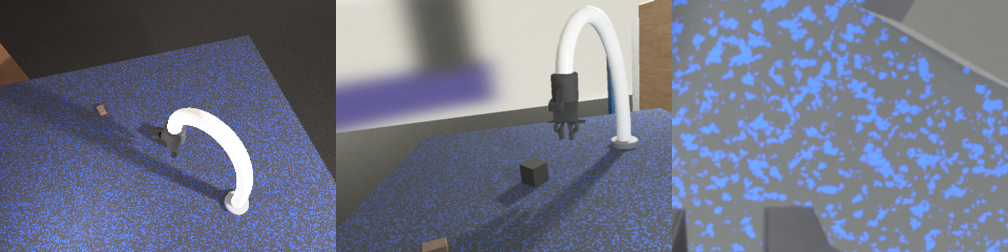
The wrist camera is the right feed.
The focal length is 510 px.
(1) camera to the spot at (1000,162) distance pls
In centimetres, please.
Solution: approx. 24.8 cm
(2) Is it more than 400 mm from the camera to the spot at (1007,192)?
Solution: no
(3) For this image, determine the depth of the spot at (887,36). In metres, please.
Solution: approx. 0.221 m
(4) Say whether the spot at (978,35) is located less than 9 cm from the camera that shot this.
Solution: no
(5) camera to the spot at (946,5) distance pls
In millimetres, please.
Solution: approx. 162 mm
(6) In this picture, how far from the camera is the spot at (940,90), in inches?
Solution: approx. 9.1 in
